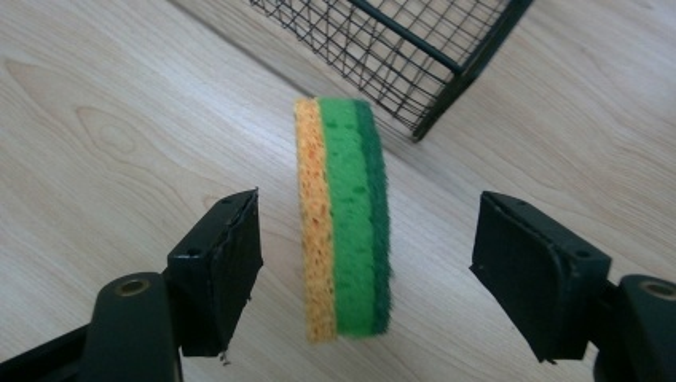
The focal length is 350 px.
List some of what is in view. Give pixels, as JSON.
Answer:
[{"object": "yellow-green sponge", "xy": [343, 218]}]

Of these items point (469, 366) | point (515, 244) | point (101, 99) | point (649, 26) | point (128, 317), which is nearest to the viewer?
point (128, 317)

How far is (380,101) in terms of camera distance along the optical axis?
0.217 m

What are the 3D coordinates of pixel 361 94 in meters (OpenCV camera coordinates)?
(0.015, -0.060, 0.218)

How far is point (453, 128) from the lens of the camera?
215 mm

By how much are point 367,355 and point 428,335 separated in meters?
0.035

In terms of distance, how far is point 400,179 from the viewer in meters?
0.208

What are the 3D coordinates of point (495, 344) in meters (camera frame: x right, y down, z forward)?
(0.088, 0.086, 0.192)

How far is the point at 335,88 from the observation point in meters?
0.218

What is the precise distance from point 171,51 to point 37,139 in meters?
0.095

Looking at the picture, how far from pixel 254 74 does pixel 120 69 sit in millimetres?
84

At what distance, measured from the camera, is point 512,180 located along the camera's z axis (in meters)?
0.210

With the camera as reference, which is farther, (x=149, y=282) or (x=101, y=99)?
(x=101, y=99)

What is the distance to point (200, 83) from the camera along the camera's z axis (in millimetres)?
216

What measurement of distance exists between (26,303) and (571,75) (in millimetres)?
353

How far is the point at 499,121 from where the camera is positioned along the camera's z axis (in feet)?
0.713

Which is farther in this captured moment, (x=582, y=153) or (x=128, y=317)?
(x=582, y=153)

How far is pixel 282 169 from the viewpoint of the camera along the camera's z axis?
207 millimetres
